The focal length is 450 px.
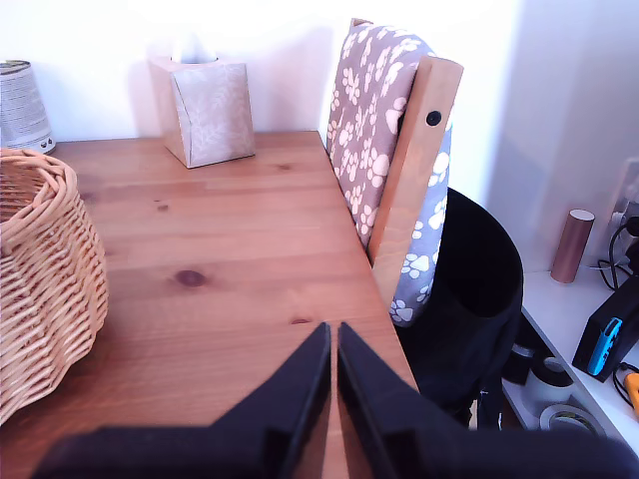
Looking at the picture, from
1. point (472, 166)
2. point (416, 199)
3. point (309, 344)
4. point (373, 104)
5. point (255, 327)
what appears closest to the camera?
point (309, 344)

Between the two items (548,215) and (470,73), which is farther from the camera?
(548,215)

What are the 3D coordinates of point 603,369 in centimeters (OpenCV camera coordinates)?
(41.9, 19.3, 68.5)

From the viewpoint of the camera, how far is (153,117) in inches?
27.59

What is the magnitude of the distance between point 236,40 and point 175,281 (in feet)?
1.40

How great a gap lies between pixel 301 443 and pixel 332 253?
13.43 inches

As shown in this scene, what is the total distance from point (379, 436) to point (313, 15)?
0.68 m

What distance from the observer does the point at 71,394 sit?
0.28 metres

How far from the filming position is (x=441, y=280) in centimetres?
53.2

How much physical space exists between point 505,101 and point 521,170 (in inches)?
5.73

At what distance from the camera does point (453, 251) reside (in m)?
0.53

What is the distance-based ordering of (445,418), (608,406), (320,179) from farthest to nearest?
(608,406)
(320,179)
(445,418)

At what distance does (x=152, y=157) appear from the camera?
63.9cm

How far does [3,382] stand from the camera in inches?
9.37

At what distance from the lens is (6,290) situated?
0.744ft

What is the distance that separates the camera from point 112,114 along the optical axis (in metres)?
0.69

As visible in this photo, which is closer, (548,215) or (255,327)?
(255,327)

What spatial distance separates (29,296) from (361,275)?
0.24 meters

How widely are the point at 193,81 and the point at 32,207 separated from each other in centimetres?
35.3

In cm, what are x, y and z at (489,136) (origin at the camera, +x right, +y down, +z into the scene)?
(28.9, -18.7, 80.1)

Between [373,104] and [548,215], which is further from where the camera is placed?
[548,215]

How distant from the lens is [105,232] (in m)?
0.46

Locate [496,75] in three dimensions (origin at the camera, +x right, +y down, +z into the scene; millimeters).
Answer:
(278, -272, 741)
